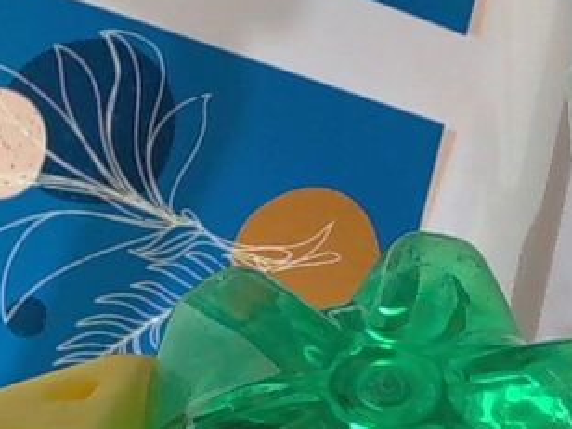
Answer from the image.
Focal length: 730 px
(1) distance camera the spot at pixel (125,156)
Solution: Seen from the camera, the spot at pixel (125,156) lies at a depth of 72.4cm.
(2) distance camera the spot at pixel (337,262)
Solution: Seen from the camera, the spot at pixel (337,262) lies at a depth of 77.1cm.
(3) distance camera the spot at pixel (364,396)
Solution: Seen from the camera, the spot at pixel (364,396) lies at a depth of 7.8cm.
